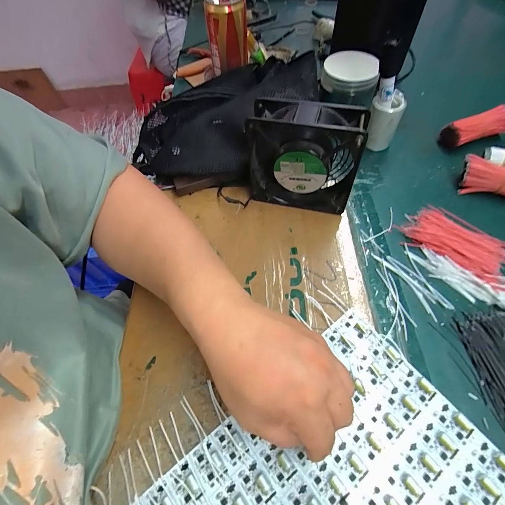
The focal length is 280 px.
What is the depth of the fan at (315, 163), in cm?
32.4
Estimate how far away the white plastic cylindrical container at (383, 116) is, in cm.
39.7
